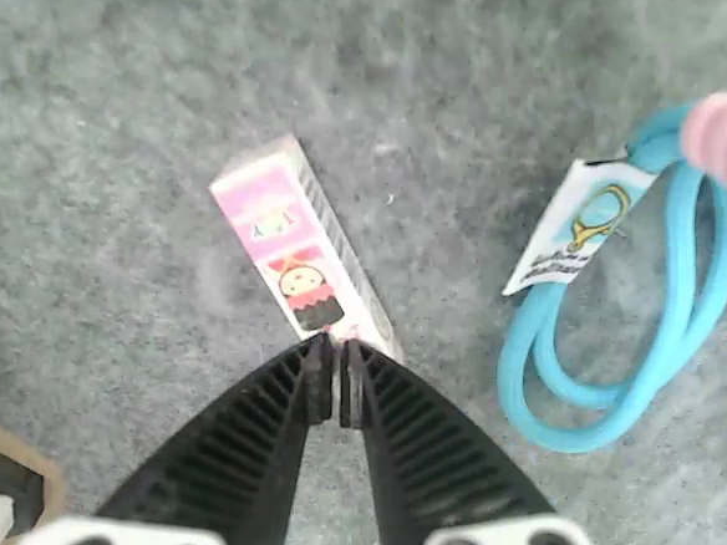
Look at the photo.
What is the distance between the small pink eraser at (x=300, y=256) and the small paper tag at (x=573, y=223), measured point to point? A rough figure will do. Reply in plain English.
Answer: The distance from the small pink eraser at (x=300, y=256) to the small paper tag at (x=573, y=223) is 6 cm.
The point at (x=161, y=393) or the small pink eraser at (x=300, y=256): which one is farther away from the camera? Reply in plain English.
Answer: Between the small pink eraser at (x=300, y=256) and the point at (x=161, y=393), the one that lies farther from the camera is the point at (x=161, y=393).
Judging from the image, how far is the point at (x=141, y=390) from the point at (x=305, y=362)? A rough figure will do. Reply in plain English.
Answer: distance from the point at (x=141, y=390) to the point at (x=305, y=362) is roughly 5 cm
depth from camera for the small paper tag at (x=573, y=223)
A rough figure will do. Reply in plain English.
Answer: The camera depth at the small paper tag at (x=573, y=223) is 11 cm.
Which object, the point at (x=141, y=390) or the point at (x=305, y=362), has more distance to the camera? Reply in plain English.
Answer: Comparing the point at (x=141, y=390) with the point at (x=305, y=362), the object at greater depth is the point at (x=141, y=390).
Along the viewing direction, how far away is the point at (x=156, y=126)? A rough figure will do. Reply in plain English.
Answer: Seen from the camera, the point at (x=156, y=126) lies at a depth of 11 cm.
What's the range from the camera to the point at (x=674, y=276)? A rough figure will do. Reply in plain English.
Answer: Relative to the camera, the point at (x=674, y=276) sits at a depth of 13 cm.
